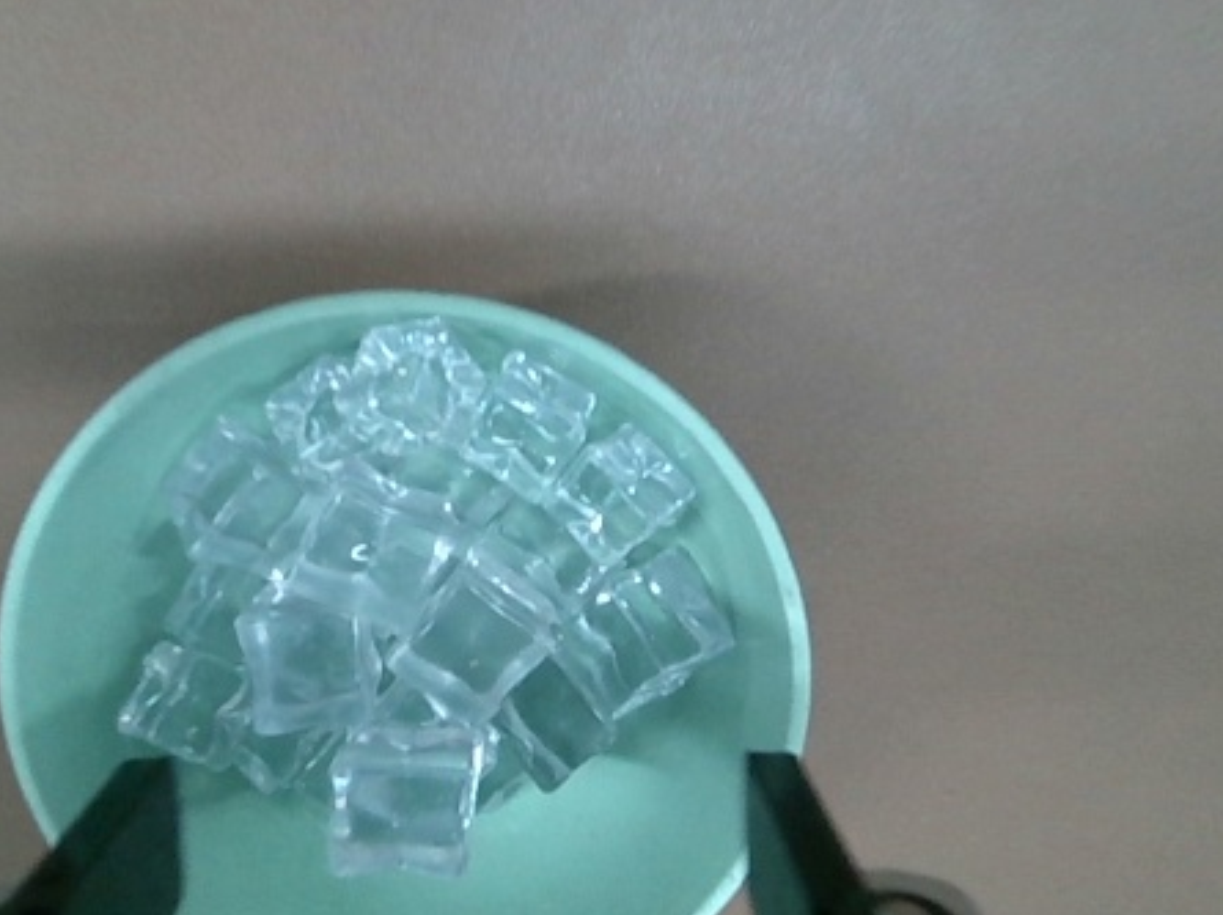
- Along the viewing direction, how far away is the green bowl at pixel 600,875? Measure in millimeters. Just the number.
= 189
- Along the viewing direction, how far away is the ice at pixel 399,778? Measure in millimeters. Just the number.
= 197
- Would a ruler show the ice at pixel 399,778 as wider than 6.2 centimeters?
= No
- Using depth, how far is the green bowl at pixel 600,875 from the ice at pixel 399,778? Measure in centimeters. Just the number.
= 4.0
